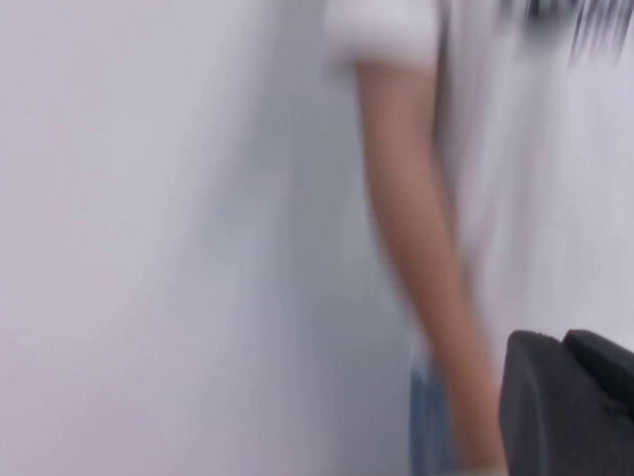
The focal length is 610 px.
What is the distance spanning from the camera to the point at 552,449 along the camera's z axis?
0.232 ft

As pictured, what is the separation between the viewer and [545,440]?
7.3 centimetres

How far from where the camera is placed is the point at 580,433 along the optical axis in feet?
0.245

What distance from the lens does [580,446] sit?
0.071 meters

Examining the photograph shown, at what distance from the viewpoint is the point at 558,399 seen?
0.275 ft

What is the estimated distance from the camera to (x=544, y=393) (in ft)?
0.282

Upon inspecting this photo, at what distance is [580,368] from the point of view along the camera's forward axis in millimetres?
94

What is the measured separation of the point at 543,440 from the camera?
73 millimetres

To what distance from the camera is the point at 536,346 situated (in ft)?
0.339

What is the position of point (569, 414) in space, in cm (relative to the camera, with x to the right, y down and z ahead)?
(3.2, 2.3, 8.0)
